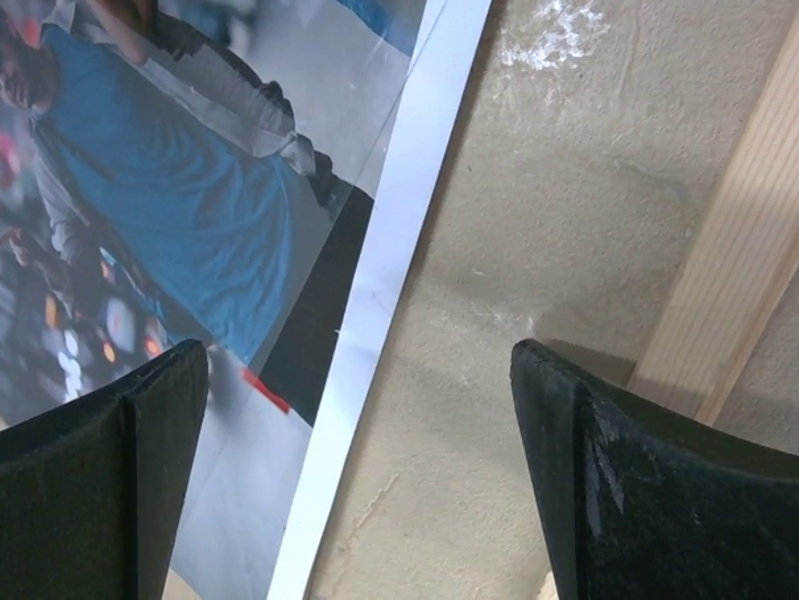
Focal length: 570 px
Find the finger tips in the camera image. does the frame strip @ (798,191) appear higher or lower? higher
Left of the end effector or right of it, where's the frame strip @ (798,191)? right
